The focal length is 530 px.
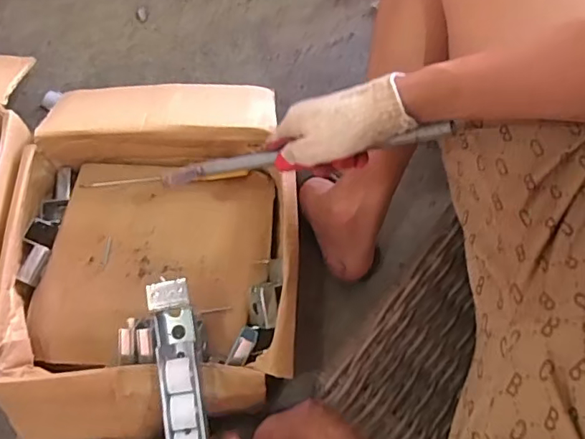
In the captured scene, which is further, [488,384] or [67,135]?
[67,135]

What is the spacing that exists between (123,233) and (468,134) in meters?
0.438

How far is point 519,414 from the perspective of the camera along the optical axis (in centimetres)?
41.9

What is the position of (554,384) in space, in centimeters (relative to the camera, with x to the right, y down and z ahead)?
(18.9, 11.8, 41.1)

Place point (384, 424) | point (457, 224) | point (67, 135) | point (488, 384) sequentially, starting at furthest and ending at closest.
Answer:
point (67, 135)
point (457, 224)
point (384, 424)
point (488, 384)

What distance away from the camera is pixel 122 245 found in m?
0.678

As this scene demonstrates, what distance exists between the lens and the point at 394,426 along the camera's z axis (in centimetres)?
50.5

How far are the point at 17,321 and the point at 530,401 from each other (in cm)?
54.3

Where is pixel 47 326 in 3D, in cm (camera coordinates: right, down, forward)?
(-30.4, 13.2, 64.2)

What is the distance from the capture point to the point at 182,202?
2.288 ft

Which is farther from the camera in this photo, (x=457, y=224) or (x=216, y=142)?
(x=216, y=142)

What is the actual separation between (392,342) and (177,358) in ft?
0.755

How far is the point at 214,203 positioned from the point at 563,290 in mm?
419

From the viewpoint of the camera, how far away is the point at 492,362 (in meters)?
0.456

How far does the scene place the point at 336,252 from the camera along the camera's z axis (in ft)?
2.184

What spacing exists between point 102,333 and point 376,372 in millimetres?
339

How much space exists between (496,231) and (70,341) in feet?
1.636

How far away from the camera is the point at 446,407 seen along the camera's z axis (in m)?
0.524

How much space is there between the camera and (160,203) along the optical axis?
2.288 ft

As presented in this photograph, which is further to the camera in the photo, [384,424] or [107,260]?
[107,260]

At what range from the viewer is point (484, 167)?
1.629 ft

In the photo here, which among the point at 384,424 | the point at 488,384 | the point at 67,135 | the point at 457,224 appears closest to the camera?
the point at 488,384

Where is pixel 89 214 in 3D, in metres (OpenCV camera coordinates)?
(-0.270, -0.007, 0.681)
